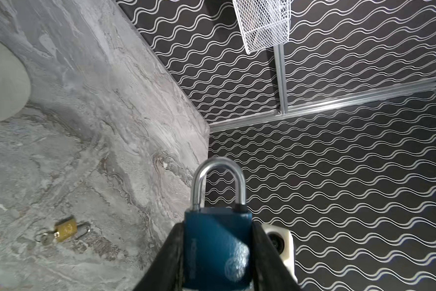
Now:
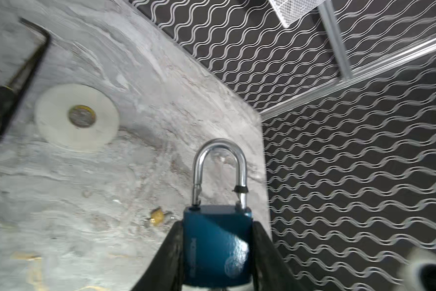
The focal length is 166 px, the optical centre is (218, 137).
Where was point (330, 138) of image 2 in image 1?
[265, 159]
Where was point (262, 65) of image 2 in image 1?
[220, 80]
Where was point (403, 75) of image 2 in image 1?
[318, 120]
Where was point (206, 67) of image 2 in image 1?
[164, 64]
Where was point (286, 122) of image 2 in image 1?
[231, 138]
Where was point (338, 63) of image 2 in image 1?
[280, 97]
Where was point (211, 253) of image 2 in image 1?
moved
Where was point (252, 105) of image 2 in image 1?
[203, 115]
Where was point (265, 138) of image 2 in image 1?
[211, 150]
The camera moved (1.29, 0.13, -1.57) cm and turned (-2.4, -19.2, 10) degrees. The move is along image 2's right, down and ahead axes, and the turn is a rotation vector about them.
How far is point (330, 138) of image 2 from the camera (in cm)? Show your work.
Same point in image 1: (265, 159)
Lens distortion: small
With the camera's turn undone = (265, 159) rotated by (2.4, 19.2, -10) degrees = (337, 140)
Shift in x = 337 - 330 = 7 px, too small to triangulate
Estimated depth ≈ 66.4 cm
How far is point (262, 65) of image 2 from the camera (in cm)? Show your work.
Same point in image 1: (220, 80)
Lens distortion: small, but non-square pixels can throw off triangulation
Estimated depth ≈ 67.0 cm
